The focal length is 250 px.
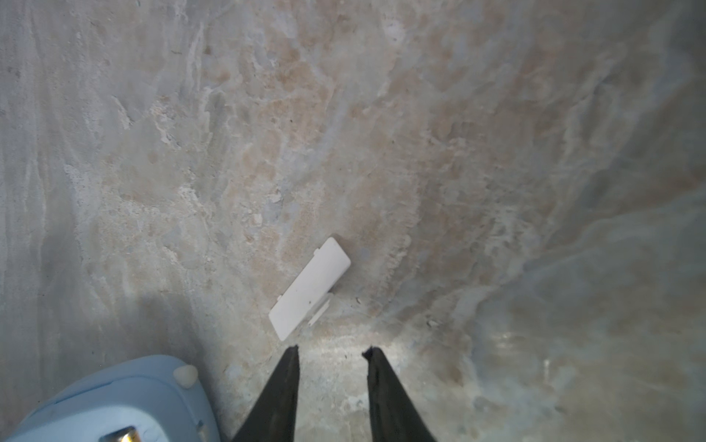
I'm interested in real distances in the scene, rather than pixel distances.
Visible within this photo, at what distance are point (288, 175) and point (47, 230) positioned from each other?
9.73 inches

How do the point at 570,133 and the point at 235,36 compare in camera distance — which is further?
the point at 235,36

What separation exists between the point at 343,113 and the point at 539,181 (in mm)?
81

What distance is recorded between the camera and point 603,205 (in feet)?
0.28

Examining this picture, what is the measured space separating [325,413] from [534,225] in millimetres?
130

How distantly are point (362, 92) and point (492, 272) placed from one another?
0.09m

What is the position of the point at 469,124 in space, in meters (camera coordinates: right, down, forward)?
(0.051, -0.035, 0.096)

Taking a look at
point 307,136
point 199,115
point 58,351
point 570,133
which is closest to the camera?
point 570,133

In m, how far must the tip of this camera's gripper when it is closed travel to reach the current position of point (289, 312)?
0.04

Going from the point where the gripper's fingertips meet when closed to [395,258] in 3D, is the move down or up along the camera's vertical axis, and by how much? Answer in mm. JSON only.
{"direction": "up", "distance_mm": 35}

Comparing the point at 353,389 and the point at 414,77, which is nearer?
the point at 414,77

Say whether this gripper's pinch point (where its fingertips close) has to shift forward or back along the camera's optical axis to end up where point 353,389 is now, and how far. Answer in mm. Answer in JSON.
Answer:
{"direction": "forward", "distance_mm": 30}

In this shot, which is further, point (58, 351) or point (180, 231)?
point (58, 351)

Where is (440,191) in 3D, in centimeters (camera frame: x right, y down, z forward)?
(4.3, -1.1, 10.2)

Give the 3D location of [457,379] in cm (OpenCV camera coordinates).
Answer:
(5.2, 6.4, 10.7)

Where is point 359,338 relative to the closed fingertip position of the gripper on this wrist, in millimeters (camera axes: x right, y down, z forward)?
(10, 3, 26)

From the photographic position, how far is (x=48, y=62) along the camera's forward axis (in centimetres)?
18.9

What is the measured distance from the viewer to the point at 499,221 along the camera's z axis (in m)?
0.10

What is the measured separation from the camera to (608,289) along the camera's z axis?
0.09 meters

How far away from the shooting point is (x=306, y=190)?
4.87 inches

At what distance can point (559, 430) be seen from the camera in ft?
0.32

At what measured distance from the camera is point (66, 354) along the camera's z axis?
0.23m

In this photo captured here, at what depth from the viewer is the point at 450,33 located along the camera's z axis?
0.10 metres

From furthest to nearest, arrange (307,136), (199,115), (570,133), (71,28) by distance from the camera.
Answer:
(71,28), (199,115), (307,136), (570,133)

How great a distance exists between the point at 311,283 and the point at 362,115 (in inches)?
3.06

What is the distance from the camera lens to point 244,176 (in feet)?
0.45
